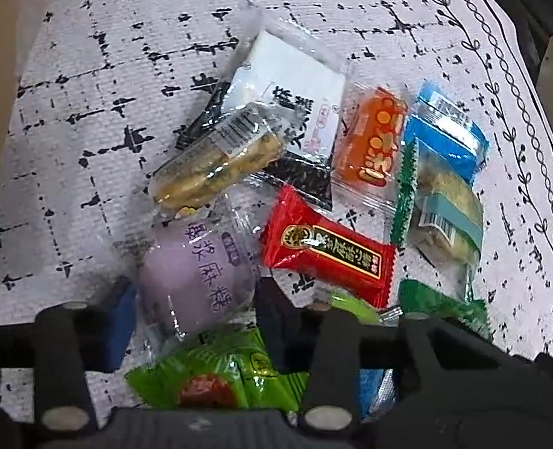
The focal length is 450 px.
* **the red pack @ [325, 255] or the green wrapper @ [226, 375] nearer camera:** the green wrapper
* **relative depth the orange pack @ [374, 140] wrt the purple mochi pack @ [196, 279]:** 0.06 m
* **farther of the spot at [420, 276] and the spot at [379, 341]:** the spot at [420, 276]
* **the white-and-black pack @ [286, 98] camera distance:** 0.19 m
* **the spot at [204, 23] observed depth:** 0.20 m
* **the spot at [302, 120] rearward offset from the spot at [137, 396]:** 0.04 m
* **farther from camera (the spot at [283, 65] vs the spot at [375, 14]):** the spot at [375, 14]
